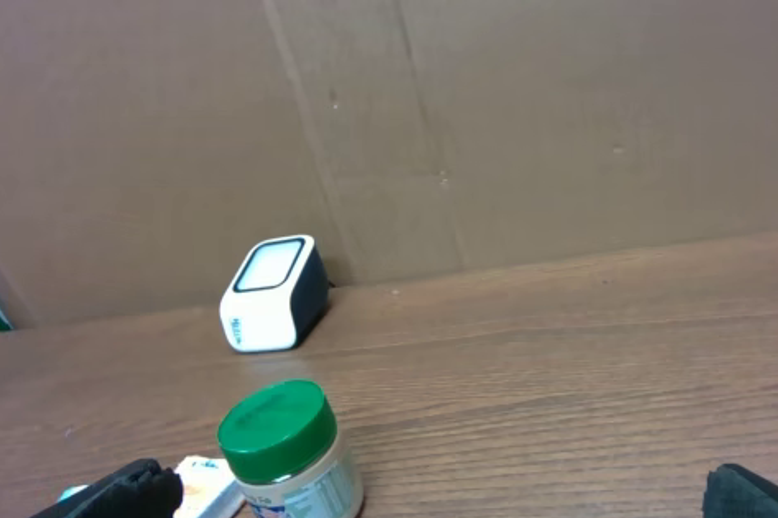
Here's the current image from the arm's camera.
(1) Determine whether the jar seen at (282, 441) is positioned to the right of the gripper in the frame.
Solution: No.
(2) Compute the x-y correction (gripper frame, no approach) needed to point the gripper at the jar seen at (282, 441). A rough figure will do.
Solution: 0.09 m to the left, then 0.12 m down.
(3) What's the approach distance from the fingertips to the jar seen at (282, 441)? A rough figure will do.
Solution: 0.16 m.
